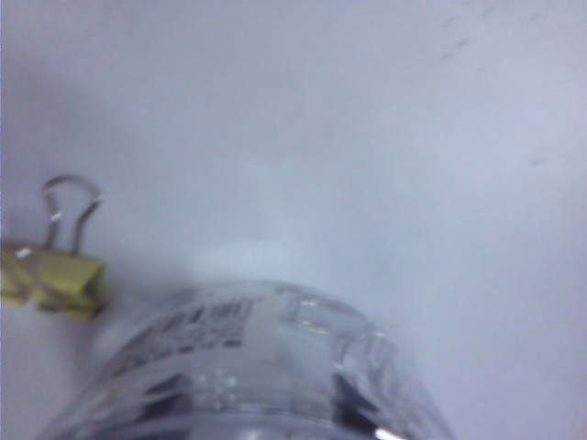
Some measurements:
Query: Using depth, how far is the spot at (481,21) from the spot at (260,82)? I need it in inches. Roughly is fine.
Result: 2in
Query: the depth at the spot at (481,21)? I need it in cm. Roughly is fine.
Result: 11cm
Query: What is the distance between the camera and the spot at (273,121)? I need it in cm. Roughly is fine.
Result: 11cm
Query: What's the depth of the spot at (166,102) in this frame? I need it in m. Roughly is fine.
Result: 0.11m
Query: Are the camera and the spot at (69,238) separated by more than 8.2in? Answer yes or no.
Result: no
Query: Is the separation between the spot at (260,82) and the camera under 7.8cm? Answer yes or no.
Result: no
